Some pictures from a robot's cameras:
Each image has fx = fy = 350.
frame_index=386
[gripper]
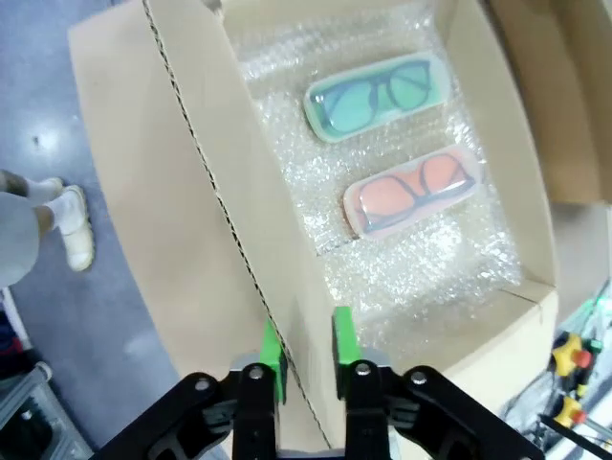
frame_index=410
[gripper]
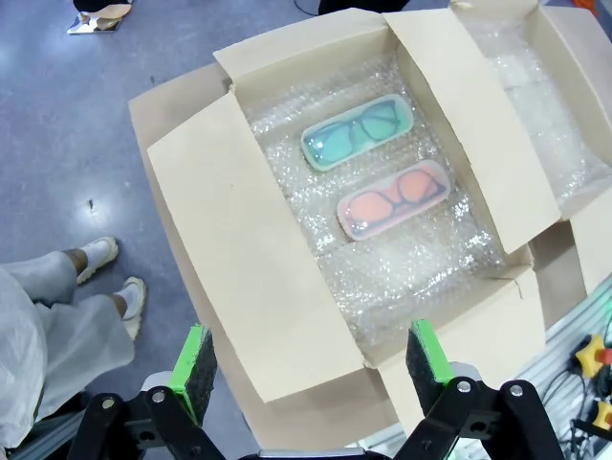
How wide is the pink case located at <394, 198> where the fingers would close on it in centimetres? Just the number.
6.4
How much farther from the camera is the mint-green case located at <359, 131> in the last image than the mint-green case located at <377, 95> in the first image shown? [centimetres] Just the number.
13.1
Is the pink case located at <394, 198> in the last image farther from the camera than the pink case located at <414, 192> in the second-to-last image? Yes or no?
Yes
